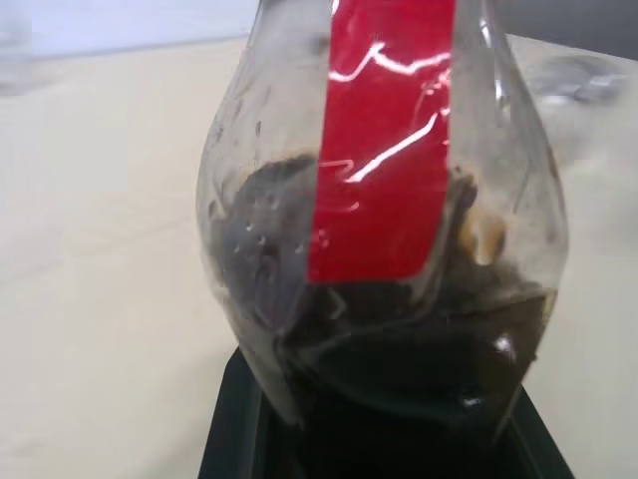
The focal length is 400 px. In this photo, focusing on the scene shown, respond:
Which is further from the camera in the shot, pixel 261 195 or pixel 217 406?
pixel 261 195

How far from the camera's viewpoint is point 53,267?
195 millimetres

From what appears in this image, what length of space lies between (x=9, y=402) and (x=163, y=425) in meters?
0.059

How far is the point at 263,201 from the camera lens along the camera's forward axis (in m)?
0.148

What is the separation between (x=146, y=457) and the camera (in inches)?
5.10

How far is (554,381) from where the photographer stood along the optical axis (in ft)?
0.494

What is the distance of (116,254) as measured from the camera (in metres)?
0.204

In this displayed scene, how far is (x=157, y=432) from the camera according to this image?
0.445ft

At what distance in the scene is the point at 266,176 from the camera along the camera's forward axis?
0.510ft

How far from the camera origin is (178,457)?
130 millimetres

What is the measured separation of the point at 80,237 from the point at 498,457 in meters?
0.225

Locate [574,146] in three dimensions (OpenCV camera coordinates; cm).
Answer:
(20.5, -7.6, 31.1)

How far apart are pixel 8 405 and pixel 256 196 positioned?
0.119 m

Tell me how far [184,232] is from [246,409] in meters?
0.172

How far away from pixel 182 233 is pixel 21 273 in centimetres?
7.9

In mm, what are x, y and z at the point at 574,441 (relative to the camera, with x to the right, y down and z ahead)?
(89, 70, 135)

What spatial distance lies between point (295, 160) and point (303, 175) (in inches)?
0.42

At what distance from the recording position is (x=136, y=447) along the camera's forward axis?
0.132m

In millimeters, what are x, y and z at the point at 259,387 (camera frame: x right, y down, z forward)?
(-10, 24, 65)
